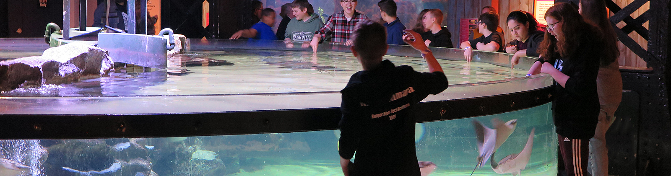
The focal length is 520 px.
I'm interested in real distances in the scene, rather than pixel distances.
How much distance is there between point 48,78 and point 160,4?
6.16 meters

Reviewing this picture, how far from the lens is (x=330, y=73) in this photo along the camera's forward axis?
3410 millimetres

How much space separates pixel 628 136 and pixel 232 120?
274 centimetres

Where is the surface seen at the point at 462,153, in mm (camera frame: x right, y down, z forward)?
(581, 298, 2354)

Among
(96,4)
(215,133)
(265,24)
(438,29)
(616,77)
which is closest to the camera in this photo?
(215,133)

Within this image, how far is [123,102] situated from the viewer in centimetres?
174

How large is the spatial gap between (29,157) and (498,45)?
3941 millimetres

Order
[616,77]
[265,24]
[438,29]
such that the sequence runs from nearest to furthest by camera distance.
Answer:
[616,77] → [438,29] → [265,24]

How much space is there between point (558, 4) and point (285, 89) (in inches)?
52.6

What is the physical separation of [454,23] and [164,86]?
6.96 meters

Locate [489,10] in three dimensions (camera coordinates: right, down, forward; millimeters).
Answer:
(1603, -805, 5363)

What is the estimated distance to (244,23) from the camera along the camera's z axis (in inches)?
341

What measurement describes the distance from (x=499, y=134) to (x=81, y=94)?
189 cm

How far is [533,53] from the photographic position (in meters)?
3.51

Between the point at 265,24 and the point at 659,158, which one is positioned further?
the point at 265,24

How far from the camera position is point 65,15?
3.54 metres

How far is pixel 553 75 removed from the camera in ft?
7.91

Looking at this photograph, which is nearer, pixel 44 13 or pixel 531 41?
pixel 531 41

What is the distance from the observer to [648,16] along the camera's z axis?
320 centimetres

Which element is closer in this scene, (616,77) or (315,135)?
(315,135)

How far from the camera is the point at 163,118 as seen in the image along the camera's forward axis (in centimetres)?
175

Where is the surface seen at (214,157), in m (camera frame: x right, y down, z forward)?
(-0.48, 0.28, 2.04)

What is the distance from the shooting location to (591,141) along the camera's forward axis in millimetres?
2689
